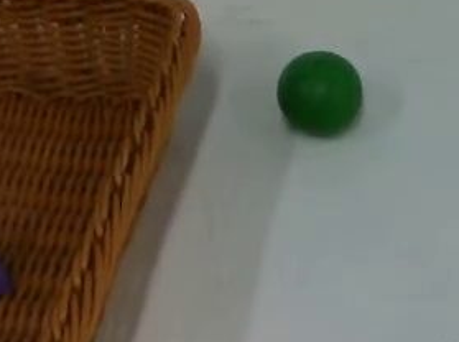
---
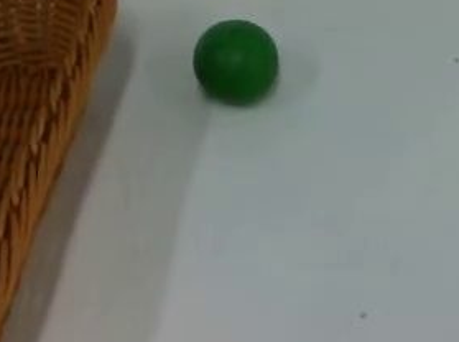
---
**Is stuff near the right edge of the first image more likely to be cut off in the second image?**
No.

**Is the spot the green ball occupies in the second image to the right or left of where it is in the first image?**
Left.

